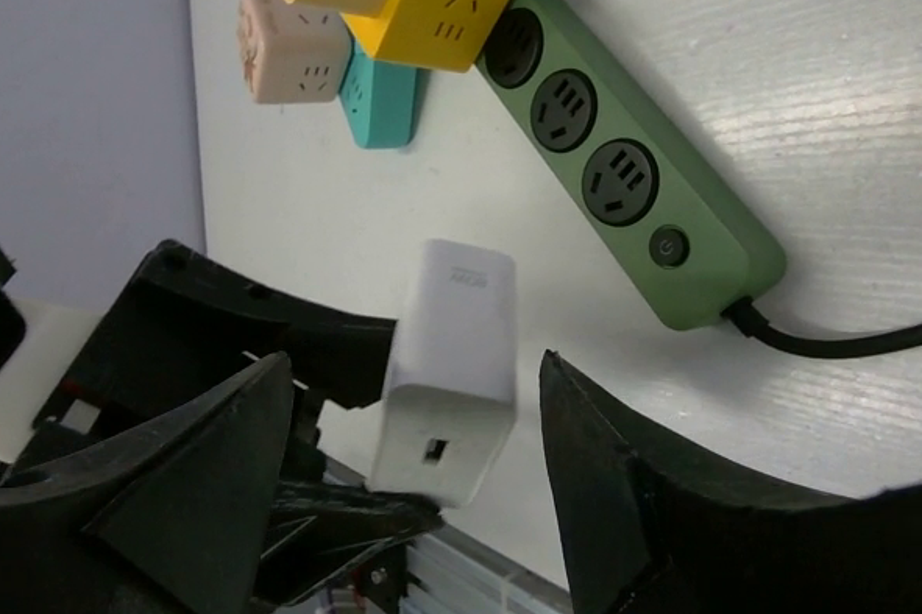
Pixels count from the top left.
After exchanging the positions of the white plug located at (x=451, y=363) and the green power strip, would the camera see the green power strip as the nearer of the two?
=> Yes.
Would shifting the gripper to the right, as the camera sees it, shrink its sideways misalignment with the green power strip?
=> Yes.
Name the side of the white plug where the green power strip is, left or right.
=> Right.
Stretching a string straight from the camera to each, which of the white plug or the green power strip needs less string?
=> The white plug.
